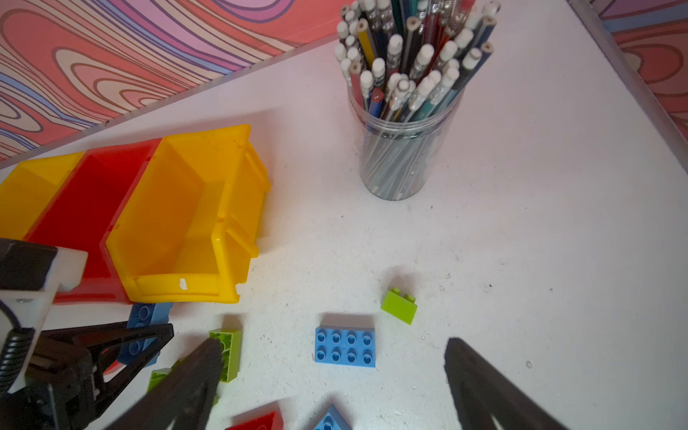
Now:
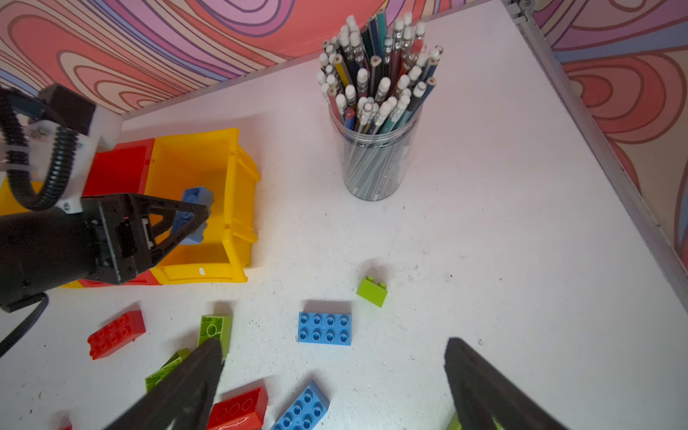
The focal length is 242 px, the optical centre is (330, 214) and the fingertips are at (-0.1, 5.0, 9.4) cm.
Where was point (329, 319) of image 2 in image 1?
[349, 337]
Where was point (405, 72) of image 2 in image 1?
[450, 39]
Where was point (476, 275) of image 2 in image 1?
[520, 285]
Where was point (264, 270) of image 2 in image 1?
[276, 279]
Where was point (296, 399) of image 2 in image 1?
[314, 426]
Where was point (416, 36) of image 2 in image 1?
out of view
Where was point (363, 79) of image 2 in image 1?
[397, 49]
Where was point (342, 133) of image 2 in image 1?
[364, 123]
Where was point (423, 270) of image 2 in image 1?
[456, 279]
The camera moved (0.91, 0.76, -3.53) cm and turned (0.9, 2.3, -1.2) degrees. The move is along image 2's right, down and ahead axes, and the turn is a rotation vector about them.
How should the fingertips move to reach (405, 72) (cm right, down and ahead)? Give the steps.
In image 1: (450, 39)
Lens distortion: small
Without the rotation = (450, 39) rotated by (-0.9, -2.3, 1.2) degrees = (440, 50)
Parallax in x = 440 - 405 = 35 px
Pixels from centre = 440 - 330 = 110 px
Depth = (focal length · move right - pixels from centre · move ahead) / parallax = (242 · 0.91 - 110 · (-3.53)) / 35 = (220.22 - (-388.3)) / 35 = 608.52 / 35 = 17.4 cm
Right of the camera ≈ 5.5 cm
Down from the camera ≈ -9.5 cm
Offset = (right, down, depth) - fingertips = (5.5, -9.5, 17.4) - (-0.1, 5.0, 9.4) = (5.6, -14.5, 8.0) cm
Between the fingers? no
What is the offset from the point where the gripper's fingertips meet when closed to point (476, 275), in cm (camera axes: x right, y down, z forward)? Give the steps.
In image 1: (520, 285)
Lens distortion: small
Without the rotation = (520, 285) rotated by (-0.9, -2.3, 1.2) degrees = (504, 291)
Parallax in x = 504 - 476 = 28 px
Pixels from centre = 504 - 330 = 174 px
Depth = (focal length · move right - pixels from centre · move ahead) / parallax = (242 · 0.91 - 174 · (-3.53)) / 28 = (220.22 - (-614.22)) / 28 = 834.44 / 28 = 29.8 cm
Right of the camera ≈ 18.1 cm
Down from the camera ≈ 7.1 cm
Offset = (right, down, depth) - fingertips = (18.1, 7.1, 29.8) - (-0.1, 5.0, 9.4) = (18.2, 2.1, 20.4) cm
Between the fingers? no
